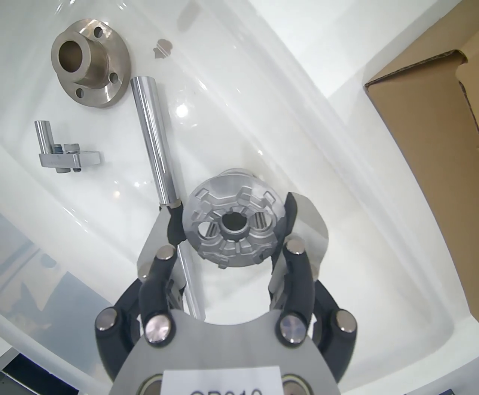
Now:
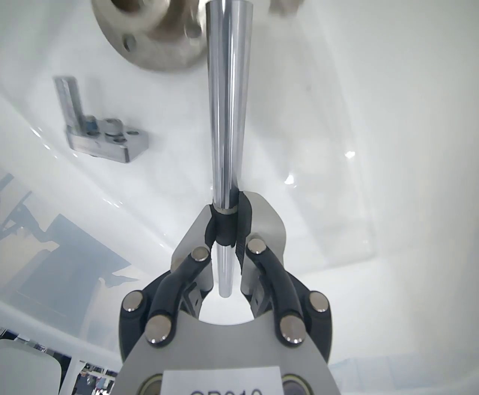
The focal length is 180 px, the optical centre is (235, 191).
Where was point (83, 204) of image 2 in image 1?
[54, 230]
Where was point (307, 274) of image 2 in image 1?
hidden
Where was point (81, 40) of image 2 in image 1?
[54, 99]
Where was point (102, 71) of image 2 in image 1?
[67, 116]
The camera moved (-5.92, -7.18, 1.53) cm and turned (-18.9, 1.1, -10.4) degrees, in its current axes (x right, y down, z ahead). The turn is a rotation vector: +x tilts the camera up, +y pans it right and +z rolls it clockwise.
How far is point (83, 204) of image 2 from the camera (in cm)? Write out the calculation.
In image 1: (54, 230)
Lens distortion: too large to triangulate
Depth by eye ≈ 17.6 cm
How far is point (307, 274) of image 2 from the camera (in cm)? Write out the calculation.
In image 1: hidden, so can't triangulate
Depth by eye ≈ 21.0 cm
